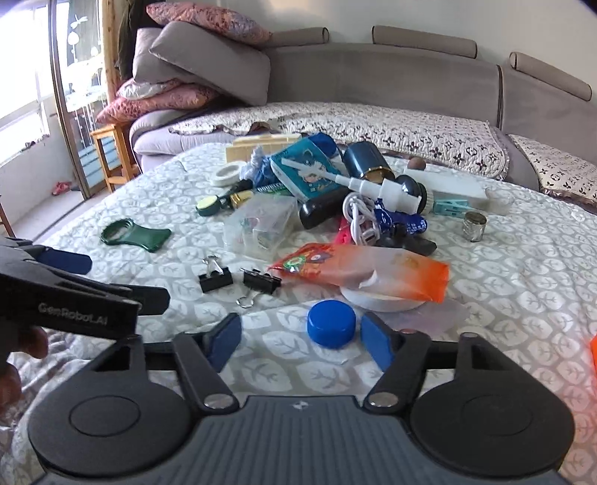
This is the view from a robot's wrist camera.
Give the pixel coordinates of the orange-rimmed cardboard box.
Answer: orange-rimmed cardboard box not found
What is the direct line distance between the spot at x=519, y=325 and the spot at x=515, y=144 in inches?
Answer: 45.4 inches
Where in the image can you see the blue bottle cap?
Answer: x=331, y=328
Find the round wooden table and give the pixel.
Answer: not in view
what depth is the orange snack packet at
Answer in inches.
Answer: 6.6 inches
